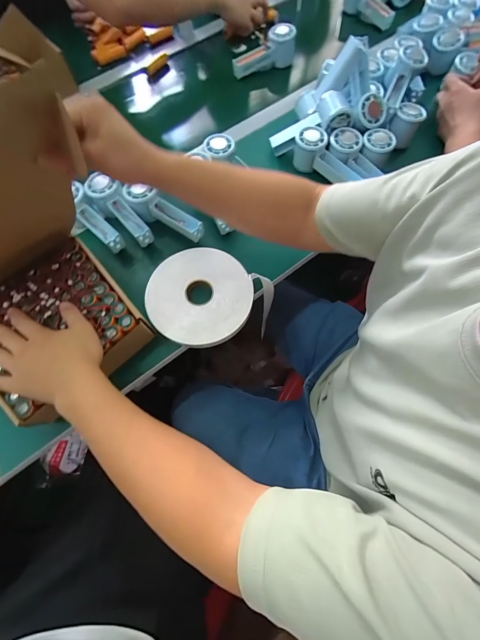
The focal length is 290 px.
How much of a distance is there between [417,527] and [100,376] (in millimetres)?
311

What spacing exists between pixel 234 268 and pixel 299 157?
25.2 cm

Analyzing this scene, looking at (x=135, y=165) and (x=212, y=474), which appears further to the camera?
(x=135, y=165)

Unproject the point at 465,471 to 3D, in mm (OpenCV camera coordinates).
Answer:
(138, 93, 178)

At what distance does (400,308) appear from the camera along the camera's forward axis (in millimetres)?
280

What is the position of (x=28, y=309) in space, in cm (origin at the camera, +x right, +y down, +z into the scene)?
(-29.2, -1.5, 40.1)

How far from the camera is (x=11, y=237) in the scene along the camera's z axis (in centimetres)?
39.4

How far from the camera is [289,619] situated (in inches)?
7.51

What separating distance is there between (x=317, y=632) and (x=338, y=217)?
1.151ft

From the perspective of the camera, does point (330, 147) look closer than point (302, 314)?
Yes

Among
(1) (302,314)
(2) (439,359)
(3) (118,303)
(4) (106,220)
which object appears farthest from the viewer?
(1) (302,314)

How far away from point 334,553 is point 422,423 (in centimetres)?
10.7

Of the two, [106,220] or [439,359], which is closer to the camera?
[439,359]

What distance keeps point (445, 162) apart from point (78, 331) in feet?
1.397

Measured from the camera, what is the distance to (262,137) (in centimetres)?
60.0

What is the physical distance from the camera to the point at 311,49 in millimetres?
1262

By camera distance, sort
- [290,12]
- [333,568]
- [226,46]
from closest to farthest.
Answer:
1. [333,568]
2. [226,46]
3. [290,12]

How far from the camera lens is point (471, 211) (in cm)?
22.4

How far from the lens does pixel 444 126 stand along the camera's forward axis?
1.836ft

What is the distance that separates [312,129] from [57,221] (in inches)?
17.98

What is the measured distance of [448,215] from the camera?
0.238 meters

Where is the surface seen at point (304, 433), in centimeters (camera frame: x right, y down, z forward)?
(11.9, 20.9, 53.7)

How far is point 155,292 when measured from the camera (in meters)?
0.454
